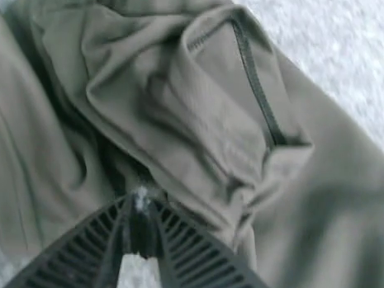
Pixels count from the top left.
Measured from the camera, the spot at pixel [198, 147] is 15.2 cm away.
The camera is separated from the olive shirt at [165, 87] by 15.3 cm.
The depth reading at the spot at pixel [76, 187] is 15.3 cm.
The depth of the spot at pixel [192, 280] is 9.1 cm.
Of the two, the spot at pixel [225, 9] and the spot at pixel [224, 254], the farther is the spot at pixel [225, 9].
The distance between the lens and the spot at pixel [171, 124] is 15.3 cm.
